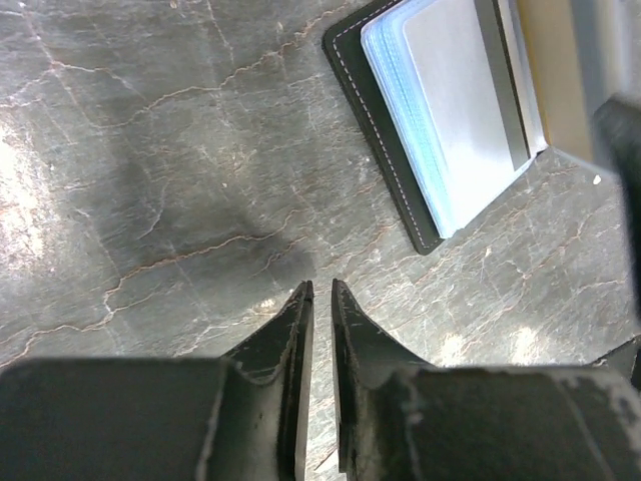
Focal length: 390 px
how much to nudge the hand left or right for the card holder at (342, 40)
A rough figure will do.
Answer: right by 8mm
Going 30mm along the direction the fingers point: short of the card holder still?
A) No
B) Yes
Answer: B
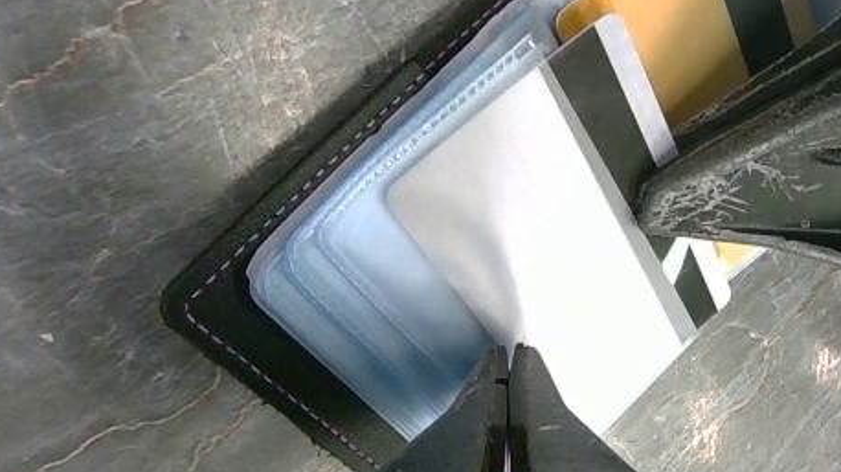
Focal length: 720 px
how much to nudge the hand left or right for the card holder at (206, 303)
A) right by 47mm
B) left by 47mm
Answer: B
